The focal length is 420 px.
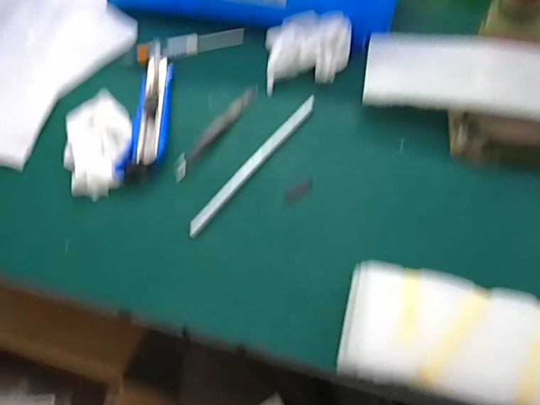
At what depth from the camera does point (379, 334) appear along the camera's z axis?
0.316 meters

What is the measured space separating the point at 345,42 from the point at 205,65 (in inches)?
6.19

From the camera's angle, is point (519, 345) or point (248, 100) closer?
point (519, 345)

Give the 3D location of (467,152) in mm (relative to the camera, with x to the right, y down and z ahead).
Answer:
(184, -47, 394)

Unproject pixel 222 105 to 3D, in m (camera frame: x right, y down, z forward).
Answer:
(-0.050, -0.103, 0.451)

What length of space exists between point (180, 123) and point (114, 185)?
9.3cm

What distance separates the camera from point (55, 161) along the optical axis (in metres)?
0.420

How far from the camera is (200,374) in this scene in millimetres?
502

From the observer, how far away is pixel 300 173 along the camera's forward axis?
427 millimetres

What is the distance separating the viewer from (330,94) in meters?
0.442

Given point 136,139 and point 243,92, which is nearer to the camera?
point 136,139

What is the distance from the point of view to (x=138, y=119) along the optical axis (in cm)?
42.0

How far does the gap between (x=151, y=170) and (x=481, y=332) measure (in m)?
0.316

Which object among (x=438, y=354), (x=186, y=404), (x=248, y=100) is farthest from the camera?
(x=186, y=404)

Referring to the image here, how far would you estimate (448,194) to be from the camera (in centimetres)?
42.2

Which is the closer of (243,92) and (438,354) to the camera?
(438,354)

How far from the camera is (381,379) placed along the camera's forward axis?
12.08 inches

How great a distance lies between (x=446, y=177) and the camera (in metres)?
0.414

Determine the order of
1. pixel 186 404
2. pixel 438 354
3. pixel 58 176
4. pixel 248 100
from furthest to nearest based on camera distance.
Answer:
pixel 186 404 > pixel 248 100 > pixel 58 176 > pixel 438 354

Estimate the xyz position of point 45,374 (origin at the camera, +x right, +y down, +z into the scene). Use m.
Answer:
(-0.329, 0.253, 0.622)

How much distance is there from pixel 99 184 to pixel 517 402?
0.385 metres

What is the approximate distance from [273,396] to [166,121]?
0.333 metres

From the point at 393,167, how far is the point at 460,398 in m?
0.219
